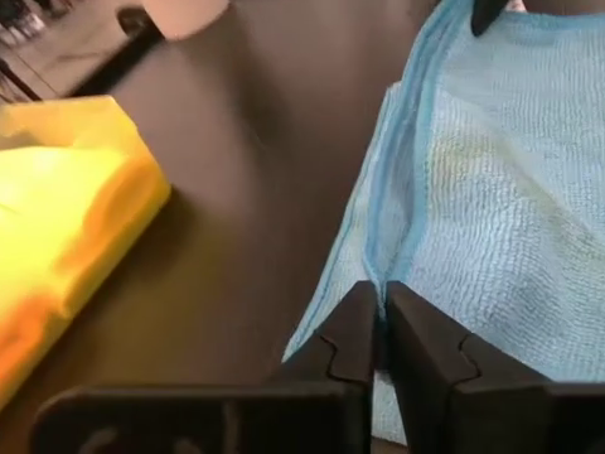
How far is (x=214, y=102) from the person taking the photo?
355mm

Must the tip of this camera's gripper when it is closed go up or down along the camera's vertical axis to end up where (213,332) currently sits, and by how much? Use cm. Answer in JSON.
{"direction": "down", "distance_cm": 2.9}

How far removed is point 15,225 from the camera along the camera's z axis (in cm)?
23.7

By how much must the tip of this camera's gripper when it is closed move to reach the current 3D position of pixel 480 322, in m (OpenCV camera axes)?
(0.038, 0.012, 0.023)

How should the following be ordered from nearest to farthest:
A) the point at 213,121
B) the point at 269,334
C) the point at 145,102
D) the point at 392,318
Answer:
1. the point at 392,318
2. the point at 269,334
3. the point at 213,121
4. the point at 145,102

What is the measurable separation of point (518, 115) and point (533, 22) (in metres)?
0.081

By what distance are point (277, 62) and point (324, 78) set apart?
0.073 meters

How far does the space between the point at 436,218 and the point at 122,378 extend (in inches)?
6.46

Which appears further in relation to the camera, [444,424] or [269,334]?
[269,334]

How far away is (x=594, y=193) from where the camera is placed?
0.151 metres

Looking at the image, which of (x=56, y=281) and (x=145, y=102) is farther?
(x=145, y=102)

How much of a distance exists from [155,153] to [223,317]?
0.638ft

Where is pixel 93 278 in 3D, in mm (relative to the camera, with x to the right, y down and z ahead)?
(-124, 31, 256)

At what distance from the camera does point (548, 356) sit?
123 mm

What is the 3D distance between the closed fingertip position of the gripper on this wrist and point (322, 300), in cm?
7.0

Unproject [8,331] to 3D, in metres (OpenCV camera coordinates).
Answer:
(-0.154, 0.055, 0.229)

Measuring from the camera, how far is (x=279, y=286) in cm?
19.4

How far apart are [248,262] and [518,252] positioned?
5.08 inches

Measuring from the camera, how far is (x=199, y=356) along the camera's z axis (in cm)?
19.0

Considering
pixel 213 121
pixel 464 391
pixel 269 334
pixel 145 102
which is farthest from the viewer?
pixel 145 102

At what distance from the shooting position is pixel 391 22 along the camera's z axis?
1.031ft

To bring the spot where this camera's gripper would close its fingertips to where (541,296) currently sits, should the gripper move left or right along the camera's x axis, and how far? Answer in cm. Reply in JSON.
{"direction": "right", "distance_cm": 6.1}

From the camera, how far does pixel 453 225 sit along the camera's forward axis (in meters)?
0.156

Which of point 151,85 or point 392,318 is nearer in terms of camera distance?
point 392,318

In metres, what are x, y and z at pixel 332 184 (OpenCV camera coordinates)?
(0.017, -0.023, 0.223)

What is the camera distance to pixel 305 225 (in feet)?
0.695

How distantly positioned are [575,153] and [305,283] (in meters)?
0.132
